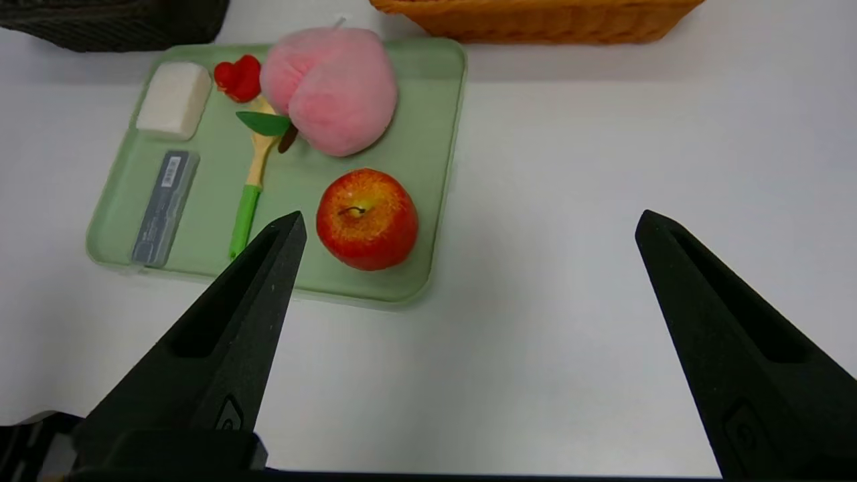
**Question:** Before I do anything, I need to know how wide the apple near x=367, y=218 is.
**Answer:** Just about 7.9 cm.

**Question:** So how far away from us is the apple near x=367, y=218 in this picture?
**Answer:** About 31.8 cm from the camera.

